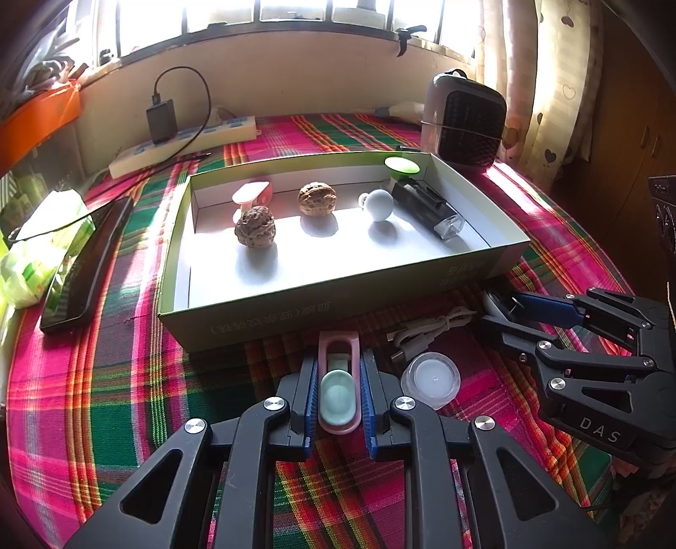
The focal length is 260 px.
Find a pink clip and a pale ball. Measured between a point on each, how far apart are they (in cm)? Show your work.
Pink clip: pixel (339, 382), depth ≈ 9.8 cm
Pale ball: pixel (379, 204), depth ≈ 19.1 cm
Offset in the image plane ≈ 10.6 cm
Depth offset = 19.1 - 9.8 = 9.3 cm
Distance = sqrt(offset in the image plane^2 + depth offset^2) = sqrt(10.6^2 + 9.3^2) = 14.1 cm
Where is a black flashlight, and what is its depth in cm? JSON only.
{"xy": [424, 206], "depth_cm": 19.6}
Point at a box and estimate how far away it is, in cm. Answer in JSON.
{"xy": [338, 295], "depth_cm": 12.3}
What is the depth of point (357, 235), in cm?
19.2
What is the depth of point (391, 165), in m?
0.214
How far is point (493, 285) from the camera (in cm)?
17.2
